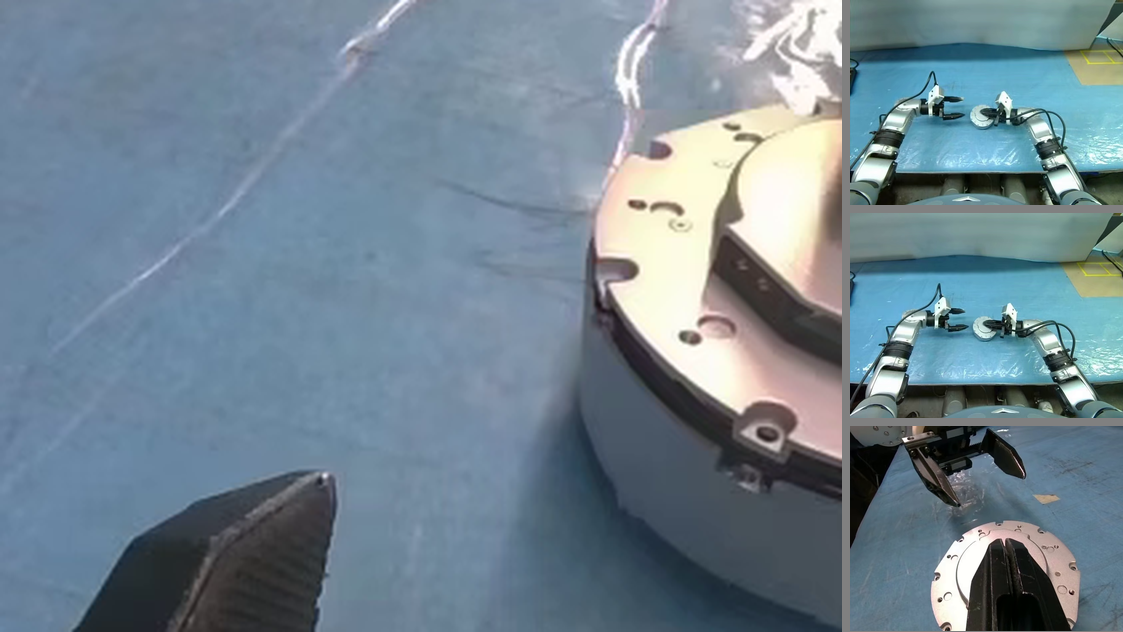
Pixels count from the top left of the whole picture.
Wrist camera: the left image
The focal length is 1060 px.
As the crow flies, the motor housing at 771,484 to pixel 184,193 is 0.147 metres.
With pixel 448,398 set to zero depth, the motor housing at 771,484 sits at -0.059 metres.
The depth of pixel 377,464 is 0.177 metres.
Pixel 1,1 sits 0.295 metres from the camera.
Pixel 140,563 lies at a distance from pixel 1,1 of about 0.254 metres.
